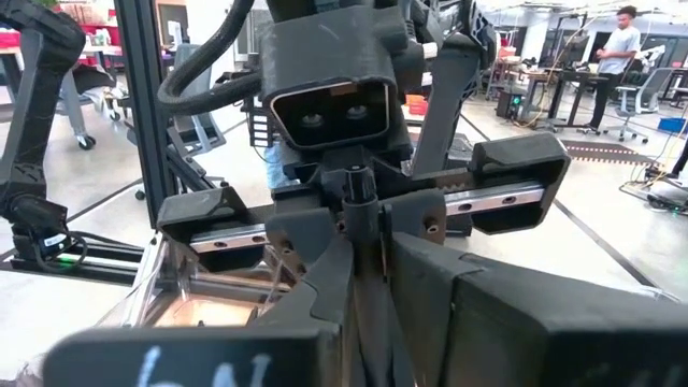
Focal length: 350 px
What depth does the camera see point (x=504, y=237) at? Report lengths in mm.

2678 millimeters.

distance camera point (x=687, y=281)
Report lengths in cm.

226.1 centimeters.

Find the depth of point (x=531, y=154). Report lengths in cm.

14.5 centimeters.

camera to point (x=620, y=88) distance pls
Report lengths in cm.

477.5 centimeters.

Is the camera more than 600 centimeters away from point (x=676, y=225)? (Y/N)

N.

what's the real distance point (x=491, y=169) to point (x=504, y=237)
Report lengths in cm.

281.1 centimeters.

